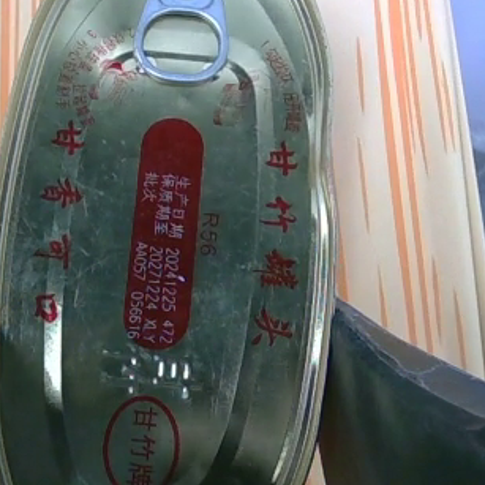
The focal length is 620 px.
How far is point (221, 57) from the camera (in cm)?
12.4
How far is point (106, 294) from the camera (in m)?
0.114
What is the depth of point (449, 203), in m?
0.175
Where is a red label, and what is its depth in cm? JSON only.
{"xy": [155, 270], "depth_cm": 11.5}
